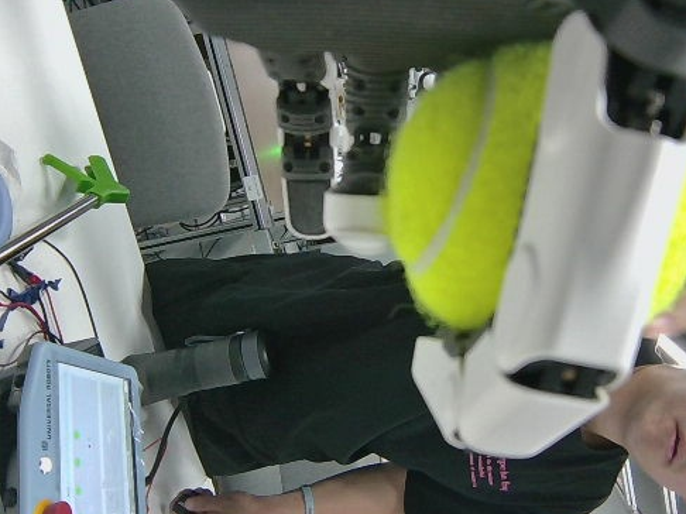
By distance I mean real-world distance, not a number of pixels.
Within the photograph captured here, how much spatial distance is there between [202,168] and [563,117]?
3.928 ft

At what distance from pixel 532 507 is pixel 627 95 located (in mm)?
1139

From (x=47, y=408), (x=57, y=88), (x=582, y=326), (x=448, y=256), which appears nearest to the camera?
(x=582, y=326)

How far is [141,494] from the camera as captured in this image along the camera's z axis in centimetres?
80.5

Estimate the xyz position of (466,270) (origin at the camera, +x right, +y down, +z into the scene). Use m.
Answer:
(0.020, 0.002, 0.104)

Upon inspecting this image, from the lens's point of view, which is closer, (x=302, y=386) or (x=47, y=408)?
(x=47, y=408)

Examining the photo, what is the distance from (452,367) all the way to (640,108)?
56 mm

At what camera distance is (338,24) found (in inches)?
3.61

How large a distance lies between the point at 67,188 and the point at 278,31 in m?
0.898

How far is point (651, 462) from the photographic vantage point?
90.9 centimetres

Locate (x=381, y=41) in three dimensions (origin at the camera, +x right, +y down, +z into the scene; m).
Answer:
(0.006, -0.032, 0.096)

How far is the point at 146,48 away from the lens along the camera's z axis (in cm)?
116.8

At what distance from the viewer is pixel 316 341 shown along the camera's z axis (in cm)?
107.9

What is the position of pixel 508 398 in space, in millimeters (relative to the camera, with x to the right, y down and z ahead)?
(24, 20, 93)

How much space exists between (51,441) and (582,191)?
68.7 cm

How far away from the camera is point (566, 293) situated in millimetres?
80

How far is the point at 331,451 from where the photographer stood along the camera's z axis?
3.545ft

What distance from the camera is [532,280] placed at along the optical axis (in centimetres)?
8.3

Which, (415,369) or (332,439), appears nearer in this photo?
(415,369)

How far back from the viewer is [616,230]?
0.075m

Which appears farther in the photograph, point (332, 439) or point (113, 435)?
point (332, 439)

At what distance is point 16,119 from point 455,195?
834mm

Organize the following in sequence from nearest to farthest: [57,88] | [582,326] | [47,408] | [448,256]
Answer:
[582,326], [448,256], [47,408], [57,88]
